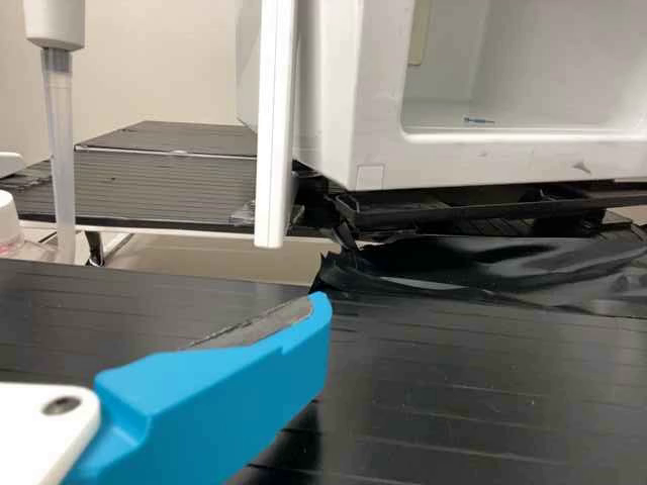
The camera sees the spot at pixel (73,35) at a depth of 273 mm.
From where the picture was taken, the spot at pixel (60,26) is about 266 mm away.
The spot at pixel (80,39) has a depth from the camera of 279 mm.
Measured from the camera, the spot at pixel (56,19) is 264 mm away.
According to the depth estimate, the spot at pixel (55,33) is 266 mm from the camera.
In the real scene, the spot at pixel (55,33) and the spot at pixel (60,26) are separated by 5 mm, point to point.
